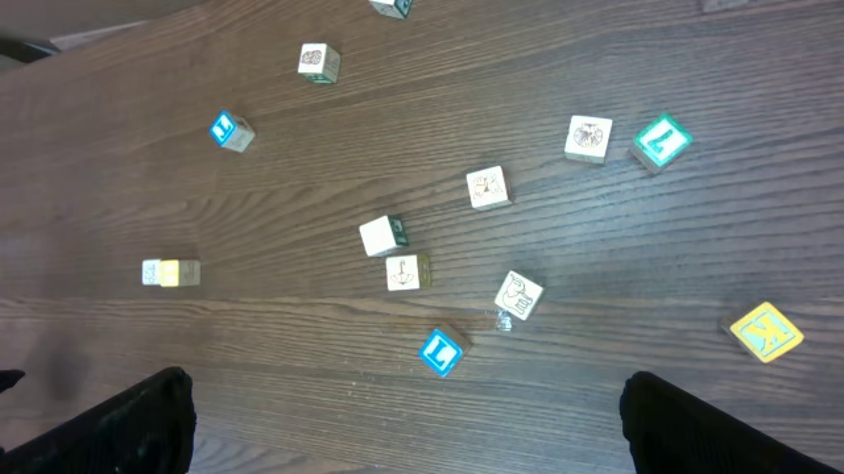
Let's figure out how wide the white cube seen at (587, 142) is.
28mm
